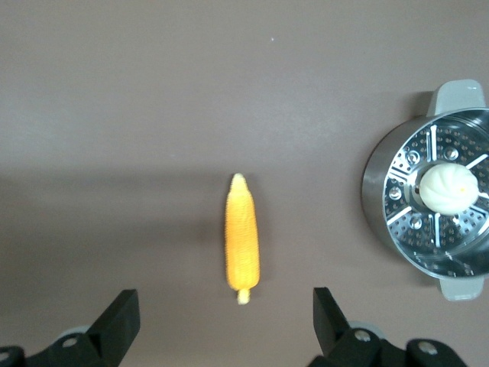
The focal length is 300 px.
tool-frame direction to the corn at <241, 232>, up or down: down
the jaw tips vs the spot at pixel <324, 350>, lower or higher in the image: higher
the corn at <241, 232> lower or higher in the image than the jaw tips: higher
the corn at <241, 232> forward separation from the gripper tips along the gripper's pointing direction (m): 0.28
